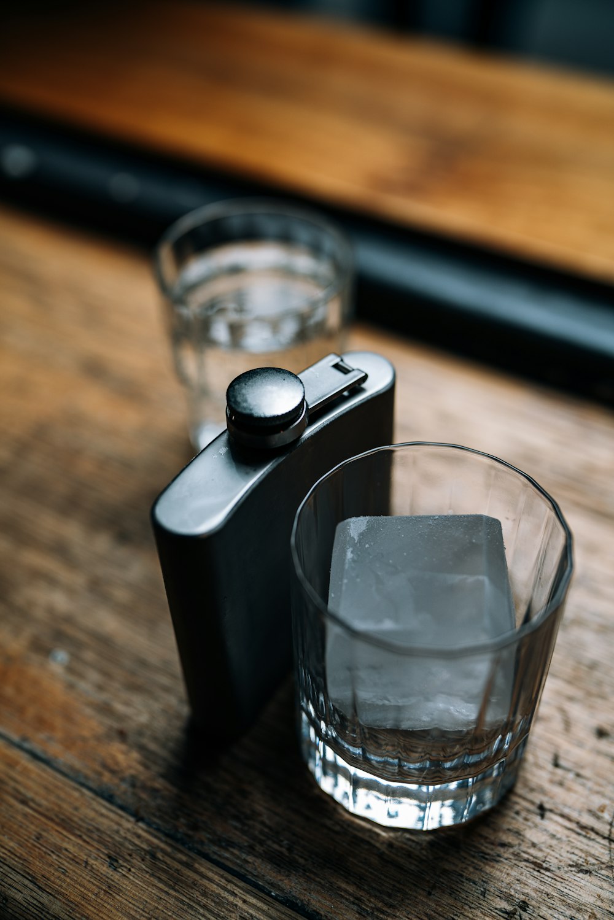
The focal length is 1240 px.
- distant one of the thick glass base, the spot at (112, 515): spot at (112, 515)
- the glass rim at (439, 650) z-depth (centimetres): 33.3
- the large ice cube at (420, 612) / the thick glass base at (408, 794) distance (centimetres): 6.2
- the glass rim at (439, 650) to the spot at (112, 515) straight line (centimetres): 22.3
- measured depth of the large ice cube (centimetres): 37.5
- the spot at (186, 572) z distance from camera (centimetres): 36.9
